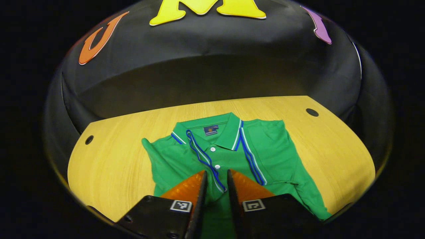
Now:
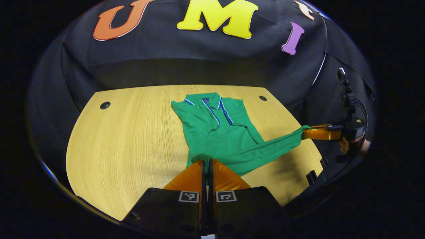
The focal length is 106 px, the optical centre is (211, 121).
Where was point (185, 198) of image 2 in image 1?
on the gripper
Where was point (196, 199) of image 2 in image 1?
on the gripper
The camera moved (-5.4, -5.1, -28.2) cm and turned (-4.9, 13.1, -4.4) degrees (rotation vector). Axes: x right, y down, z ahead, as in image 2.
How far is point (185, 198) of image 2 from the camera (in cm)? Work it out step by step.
Match in image 1: it moves with the camera, so can't triangulate
Depth ≈ 5.5 cm
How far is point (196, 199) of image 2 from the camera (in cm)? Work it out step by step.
Match in image 1: it moves with the camera, so can't triangulate
Depth ≈ 5.5 cm
